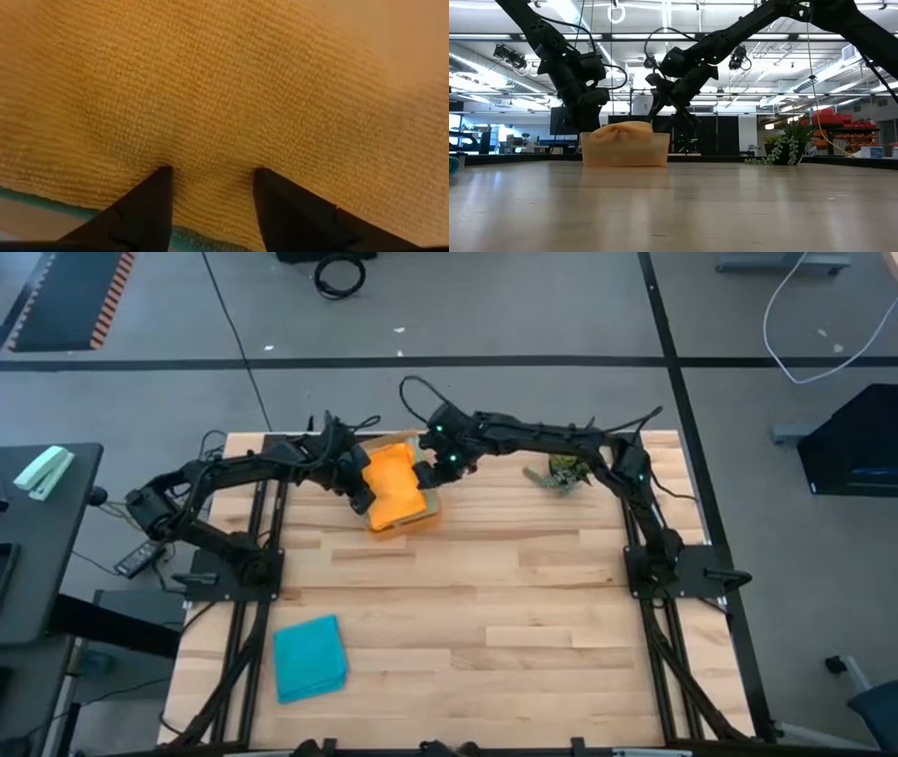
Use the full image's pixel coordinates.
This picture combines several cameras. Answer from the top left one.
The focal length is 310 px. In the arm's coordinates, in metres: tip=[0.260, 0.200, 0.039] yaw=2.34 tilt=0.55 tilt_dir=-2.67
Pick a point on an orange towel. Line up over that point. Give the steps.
Orange towel: pixel (198, 69)
Spot straight below the gripper: (219, 185)
Offset right in the picture: about -0.011 m
Offset up in the picture: about 0.038 m
Picture right, in the arm's axes = (cos(yaw), sin(yaw)) = (cos(2.34), sin(2.34)) = (-0.696, 0.718)
Picture up, in the arm's axes = (-sin(yaw), cos(yaw)) = (-0.718, -0.696)
Move = offset right * picture right + offset up * picture up = -0.011 * (-0.696, 0.718) + 0.038 * (-0.718, -0.696) = (-0.020, -0.034) m
Goal = tip + move = (0.260, 0.200) + (-0.020, -0.034) = (0.240, 0.166) m
Distance to move = sqrt((-0.020)^2 + (-0.034)^2) = 0.039 m
Lined up before moving (within 0.02 m)? 0.039 >= 0.02, so no
